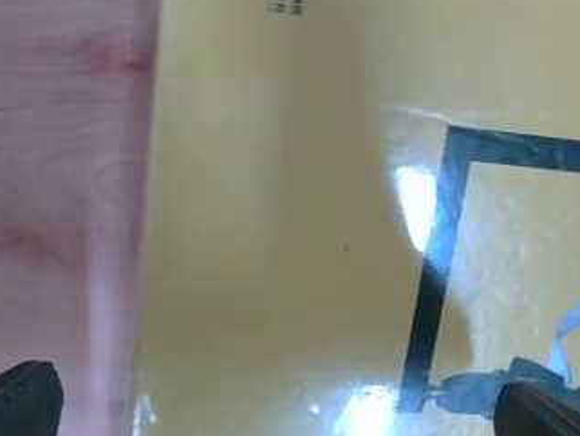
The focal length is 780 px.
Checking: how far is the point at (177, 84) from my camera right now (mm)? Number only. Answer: 145
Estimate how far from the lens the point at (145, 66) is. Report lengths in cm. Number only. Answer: 15.2
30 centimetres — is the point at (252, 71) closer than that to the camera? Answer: yep
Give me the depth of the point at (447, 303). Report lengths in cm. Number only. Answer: 15.8
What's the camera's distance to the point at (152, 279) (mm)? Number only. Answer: 152
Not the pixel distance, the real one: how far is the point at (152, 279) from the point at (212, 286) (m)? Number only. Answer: 0.012
